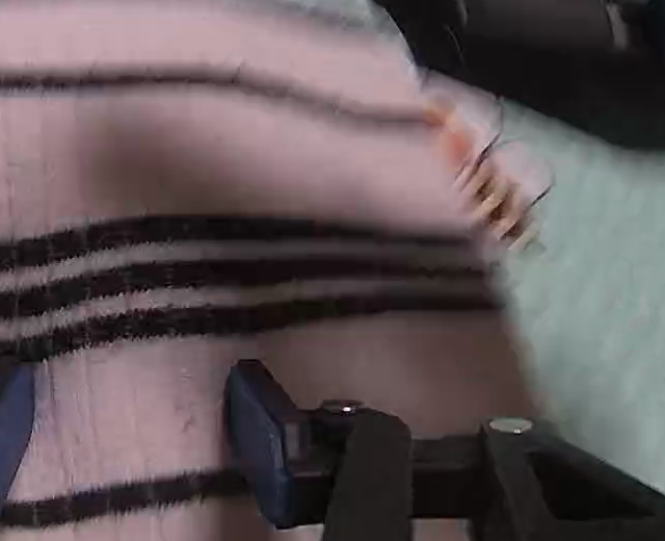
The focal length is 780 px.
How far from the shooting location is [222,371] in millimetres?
159

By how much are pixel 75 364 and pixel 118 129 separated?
6.1 cm

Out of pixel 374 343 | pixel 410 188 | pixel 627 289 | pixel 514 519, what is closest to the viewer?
pixel 514 519

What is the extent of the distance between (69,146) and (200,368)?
0.060 m

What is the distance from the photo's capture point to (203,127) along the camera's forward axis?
0.188 m

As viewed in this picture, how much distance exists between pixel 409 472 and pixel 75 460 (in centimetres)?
7.6

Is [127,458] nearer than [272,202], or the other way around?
[127,458]

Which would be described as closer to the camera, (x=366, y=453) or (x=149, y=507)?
(x=366, y=453)

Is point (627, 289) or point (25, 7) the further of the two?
point (627, 289)

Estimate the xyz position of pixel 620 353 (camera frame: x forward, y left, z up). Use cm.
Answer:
(31.9, -12.7, -3.7)

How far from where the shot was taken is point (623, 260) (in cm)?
36.2

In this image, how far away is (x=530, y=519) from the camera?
7.8 cm

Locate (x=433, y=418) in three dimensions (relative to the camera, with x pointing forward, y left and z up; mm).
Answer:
(165, -23, -32)

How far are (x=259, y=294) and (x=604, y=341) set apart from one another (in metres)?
0.201

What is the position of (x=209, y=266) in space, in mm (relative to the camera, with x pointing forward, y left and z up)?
(169, 27, 1)

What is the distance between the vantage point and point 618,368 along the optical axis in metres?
0.312

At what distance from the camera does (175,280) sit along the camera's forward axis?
16.4 cm

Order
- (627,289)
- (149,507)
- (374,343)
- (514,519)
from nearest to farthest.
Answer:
(514,519)
(149,507)
(374,343)
(627,289)

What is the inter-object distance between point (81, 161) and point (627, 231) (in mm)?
298

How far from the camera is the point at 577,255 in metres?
0.346

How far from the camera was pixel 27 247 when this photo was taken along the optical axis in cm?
15.3

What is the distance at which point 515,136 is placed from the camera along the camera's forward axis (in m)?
0.384

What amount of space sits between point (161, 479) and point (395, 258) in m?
0.082
